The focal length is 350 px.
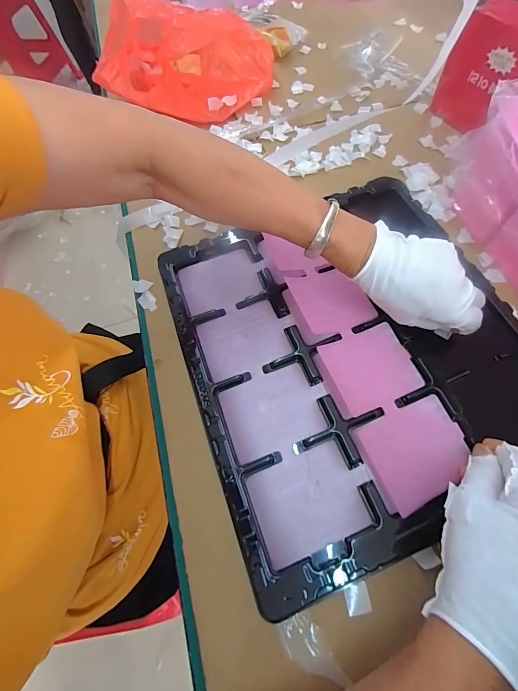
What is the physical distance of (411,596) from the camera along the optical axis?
0.30m

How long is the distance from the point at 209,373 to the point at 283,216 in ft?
0.57

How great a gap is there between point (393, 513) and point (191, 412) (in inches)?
16.35

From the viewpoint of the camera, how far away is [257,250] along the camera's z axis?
416mm

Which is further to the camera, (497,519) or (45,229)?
(45,229)

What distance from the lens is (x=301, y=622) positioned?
29.1 centimetres

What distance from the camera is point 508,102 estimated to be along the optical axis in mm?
315

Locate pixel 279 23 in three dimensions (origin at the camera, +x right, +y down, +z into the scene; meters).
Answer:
(0.040, -0.612, 0.584)

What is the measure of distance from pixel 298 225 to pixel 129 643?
1.07 meters

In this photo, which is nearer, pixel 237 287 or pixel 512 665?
pixel 512 665

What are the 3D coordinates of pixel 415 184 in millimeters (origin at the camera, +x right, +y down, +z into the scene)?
(218, -225, 452)

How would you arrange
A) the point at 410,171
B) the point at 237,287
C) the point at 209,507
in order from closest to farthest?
the point at 237,287
the point at 410,171
the point at 209,507

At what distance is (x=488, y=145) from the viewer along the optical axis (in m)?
0.34

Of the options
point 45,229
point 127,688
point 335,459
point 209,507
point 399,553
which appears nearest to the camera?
point 399,553

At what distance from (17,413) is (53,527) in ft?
0.27

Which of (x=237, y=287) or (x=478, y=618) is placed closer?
(x=478, y=618)

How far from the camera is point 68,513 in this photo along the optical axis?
231 millimetres

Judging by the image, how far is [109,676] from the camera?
850 millimetres

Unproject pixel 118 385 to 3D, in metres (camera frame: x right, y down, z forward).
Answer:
(-0.150, 0.039, 0.386)

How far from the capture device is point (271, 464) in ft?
1.09

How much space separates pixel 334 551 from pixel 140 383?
26.1 cm

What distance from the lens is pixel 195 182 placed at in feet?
0.90

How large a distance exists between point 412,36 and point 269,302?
664 millimetres
